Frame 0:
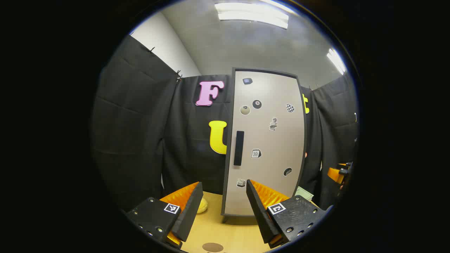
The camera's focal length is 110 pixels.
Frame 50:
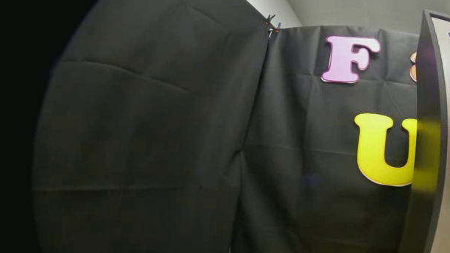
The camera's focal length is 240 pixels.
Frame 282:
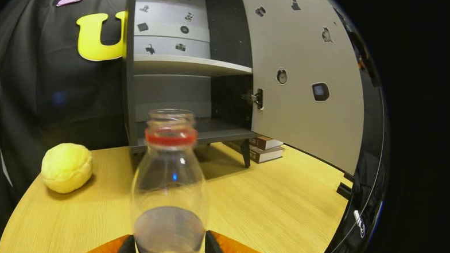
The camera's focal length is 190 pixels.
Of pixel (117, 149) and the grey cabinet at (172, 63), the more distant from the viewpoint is pixel (117, 149).
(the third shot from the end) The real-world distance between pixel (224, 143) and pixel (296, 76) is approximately 76.5 cm.
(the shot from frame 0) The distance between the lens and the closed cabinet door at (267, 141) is 44.3 cm.
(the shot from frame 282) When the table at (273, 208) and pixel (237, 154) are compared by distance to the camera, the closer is the table at (273, 208).
